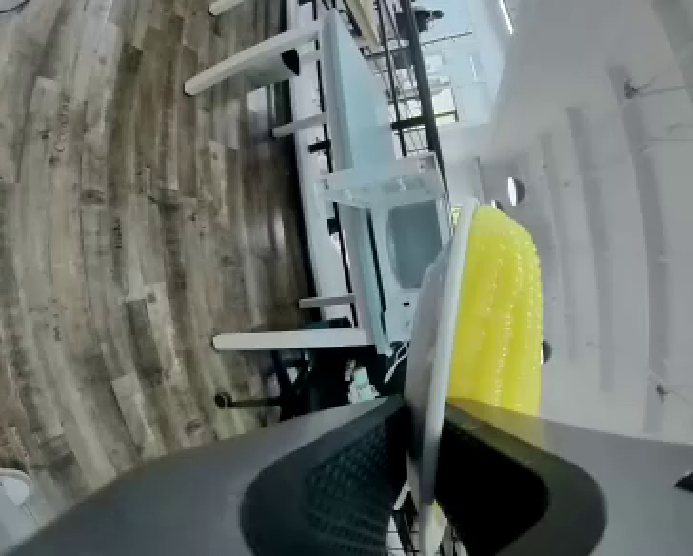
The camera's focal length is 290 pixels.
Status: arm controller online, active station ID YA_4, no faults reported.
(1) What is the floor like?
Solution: The floor is made of grey-brown wood-look planks.
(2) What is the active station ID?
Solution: The active station ID is YA_4.
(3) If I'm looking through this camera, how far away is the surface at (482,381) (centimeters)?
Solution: about 10.0 cm
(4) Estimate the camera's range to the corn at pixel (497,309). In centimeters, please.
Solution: about 10.2 cm
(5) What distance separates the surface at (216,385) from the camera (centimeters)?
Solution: about 116.8 cm
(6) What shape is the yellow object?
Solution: Long and rounded, with bumpy rows
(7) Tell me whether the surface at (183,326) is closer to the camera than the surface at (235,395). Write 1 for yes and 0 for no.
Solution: 1
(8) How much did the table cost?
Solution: I can't tell the table's price from a photo.
